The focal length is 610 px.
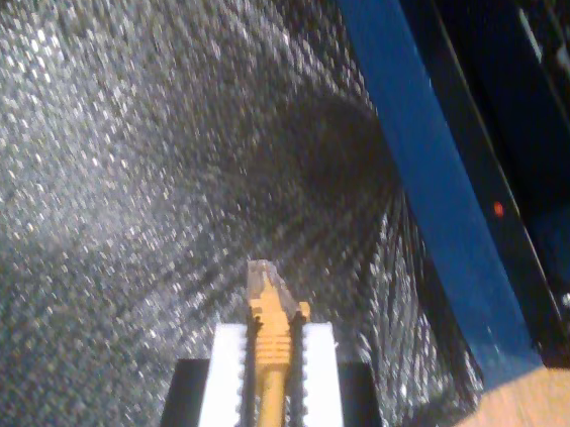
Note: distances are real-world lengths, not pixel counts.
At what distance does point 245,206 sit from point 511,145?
227mm

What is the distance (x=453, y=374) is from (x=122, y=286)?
0.248m

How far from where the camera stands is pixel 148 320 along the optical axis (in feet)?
1.362

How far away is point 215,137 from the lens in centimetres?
45.6

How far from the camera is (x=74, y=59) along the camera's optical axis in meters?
0.434

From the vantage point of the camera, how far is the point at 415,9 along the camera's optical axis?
1.832ft

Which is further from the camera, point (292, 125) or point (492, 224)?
point (492, 224)

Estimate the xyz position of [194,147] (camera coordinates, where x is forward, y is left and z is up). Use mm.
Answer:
(450, 66, 48)

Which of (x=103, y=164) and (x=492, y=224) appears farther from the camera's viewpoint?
(x=492, y=224)

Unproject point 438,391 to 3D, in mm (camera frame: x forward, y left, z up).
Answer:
(454, -112, -130)

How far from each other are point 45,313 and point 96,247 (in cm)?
5.2

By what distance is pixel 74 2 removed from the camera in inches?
17.32

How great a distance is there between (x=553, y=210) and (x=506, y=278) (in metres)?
0.083

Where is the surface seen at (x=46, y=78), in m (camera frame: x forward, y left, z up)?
(0.426, 0.164, 0.094)

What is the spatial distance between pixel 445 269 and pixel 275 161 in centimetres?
18.2

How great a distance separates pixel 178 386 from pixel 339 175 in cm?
29.7

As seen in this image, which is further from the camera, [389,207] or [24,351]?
[389,207]

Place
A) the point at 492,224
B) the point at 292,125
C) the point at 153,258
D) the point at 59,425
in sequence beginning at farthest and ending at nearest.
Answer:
the point at 492,224, the point at 292,125, the point at 153,258, the point at 59,425

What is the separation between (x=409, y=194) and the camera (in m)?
0.538

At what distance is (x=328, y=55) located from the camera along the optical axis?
0.499 m

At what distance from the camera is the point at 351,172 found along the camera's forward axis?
0.485 m

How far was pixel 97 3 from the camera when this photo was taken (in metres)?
0.445

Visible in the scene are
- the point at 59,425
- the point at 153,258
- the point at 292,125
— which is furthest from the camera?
the point at 292,125
